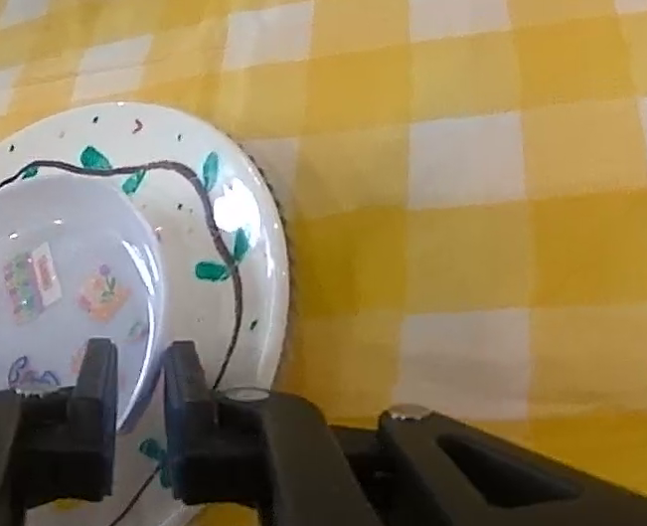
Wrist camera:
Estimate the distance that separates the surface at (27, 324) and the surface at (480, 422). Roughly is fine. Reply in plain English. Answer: About 116 mm.
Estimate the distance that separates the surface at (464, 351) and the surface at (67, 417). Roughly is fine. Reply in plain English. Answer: About 103 mm.
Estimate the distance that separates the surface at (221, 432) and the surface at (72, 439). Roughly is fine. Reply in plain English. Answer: About 20 mm.
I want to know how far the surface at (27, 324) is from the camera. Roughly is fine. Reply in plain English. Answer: It's about 183 mm away.
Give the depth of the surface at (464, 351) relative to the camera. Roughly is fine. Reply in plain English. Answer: Depth: 173 mm.
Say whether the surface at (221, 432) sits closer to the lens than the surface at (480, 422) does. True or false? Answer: true
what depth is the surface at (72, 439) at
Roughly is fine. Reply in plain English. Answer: Maybe 91 mm.
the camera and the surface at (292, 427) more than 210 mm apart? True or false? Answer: false
